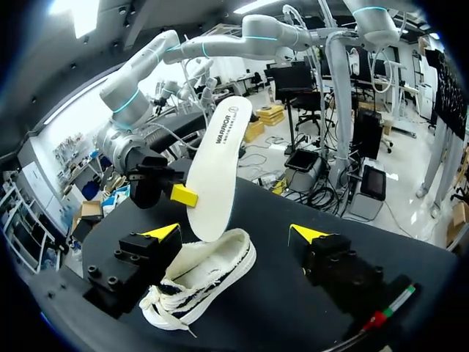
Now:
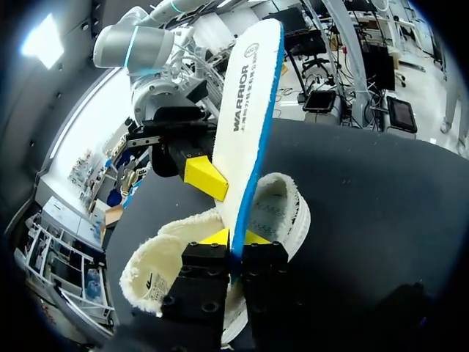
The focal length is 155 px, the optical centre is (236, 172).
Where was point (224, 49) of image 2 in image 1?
[233, 81]
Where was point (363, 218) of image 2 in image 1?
[286, 263]
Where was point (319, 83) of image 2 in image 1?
[306, 143]
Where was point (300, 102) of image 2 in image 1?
[286, 153]
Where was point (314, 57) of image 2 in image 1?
[311, 113]
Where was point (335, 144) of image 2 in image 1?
[284, 215]
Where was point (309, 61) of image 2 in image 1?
[306, 116]
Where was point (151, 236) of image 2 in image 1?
hidden
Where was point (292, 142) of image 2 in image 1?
[256, 206]
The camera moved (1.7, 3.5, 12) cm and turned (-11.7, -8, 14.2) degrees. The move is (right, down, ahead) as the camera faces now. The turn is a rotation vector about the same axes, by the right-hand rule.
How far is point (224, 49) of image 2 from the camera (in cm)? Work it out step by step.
Match in image 1: (233, 81)
Lens distortion: too large to triangulate
Depth by eye ≈ 404.5 cm
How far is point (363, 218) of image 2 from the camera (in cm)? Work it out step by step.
Match in image 1: (286, 263)
Lens distortion: too large to triangulate
Depth by eye ≈ 11.8 cm
